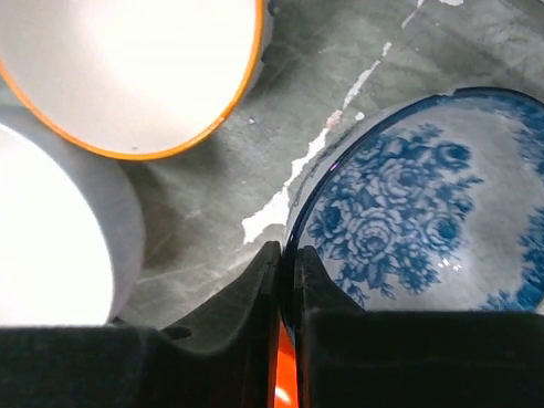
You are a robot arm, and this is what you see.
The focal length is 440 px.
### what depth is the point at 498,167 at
about 15.0 centimeters

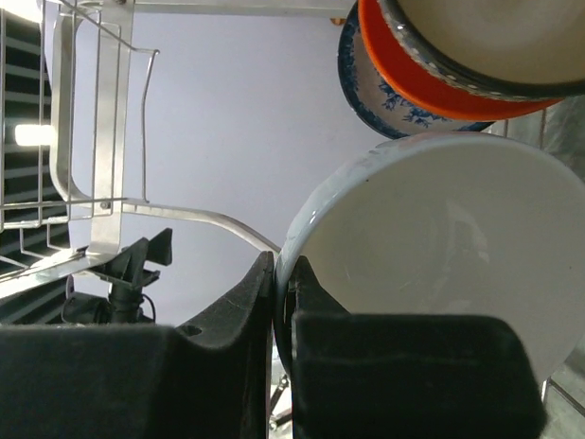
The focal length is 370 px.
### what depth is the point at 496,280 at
about 16.2 centimeters

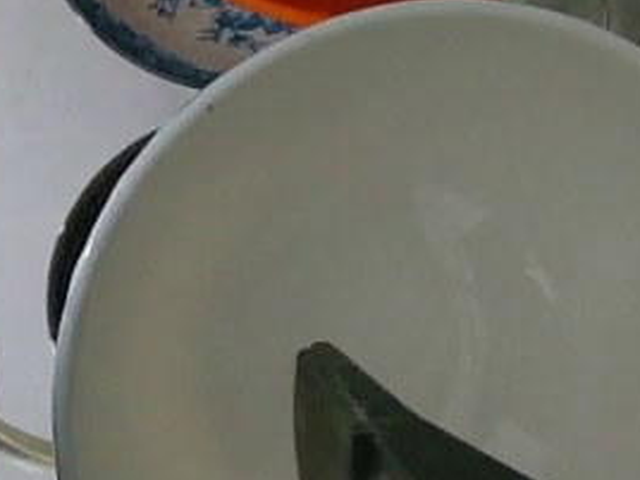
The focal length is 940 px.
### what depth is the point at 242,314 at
about 15.4 centimeters

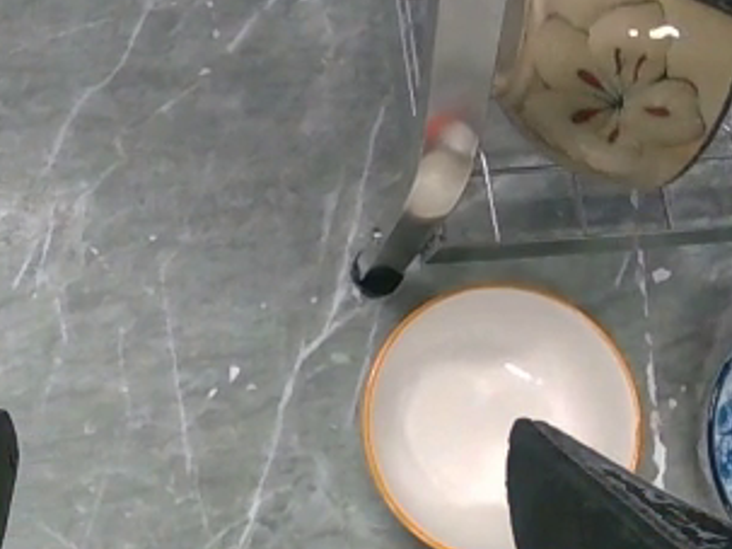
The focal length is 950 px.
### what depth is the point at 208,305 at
about 42.3 centimeters

